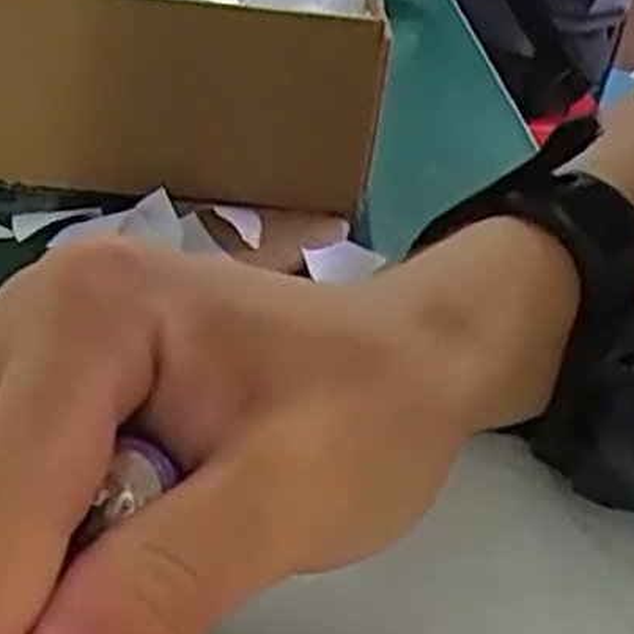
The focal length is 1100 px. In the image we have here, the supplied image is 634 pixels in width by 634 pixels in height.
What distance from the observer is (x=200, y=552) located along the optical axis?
15.4cm

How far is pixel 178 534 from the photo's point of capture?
15.5 cm

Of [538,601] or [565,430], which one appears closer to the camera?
[538,601]

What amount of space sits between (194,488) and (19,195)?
0.25 meters

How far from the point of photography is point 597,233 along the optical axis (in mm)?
280

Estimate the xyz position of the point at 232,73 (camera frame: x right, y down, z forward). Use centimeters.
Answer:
(-3.1, -8.9, 40.8)

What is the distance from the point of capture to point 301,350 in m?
0.17

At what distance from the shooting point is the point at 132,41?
40.1 cm

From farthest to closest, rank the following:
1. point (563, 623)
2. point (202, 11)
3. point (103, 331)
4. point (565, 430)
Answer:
point (202, 11) → point (565, 430) → point (563, 623) → point (103, 331)

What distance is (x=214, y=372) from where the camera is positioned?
169 mm

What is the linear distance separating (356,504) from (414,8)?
1.777 ft

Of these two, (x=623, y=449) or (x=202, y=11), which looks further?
(x=202, y=11)

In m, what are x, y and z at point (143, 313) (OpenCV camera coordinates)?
(-0.026, 0.000, 0.166)

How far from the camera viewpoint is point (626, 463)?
0.822 ft

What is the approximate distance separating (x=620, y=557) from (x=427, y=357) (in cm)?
9.1

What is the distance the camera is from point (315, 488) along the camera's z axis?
0.17 m

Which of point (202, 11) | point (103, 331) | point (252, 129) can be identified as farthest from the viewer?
point (252, 129)

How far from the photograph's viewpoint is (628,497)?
0.828 ft

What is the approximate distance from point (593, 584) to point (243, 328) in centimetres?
12.2

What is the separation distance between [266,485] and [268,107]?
0.29m

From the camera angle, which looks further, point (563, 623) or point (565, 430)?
point (565, 430)

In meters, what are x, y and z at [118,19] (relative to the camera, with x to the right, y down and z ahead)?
(-0.068, -0.102, 0.383)

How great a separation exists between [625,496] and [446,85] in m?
0.51
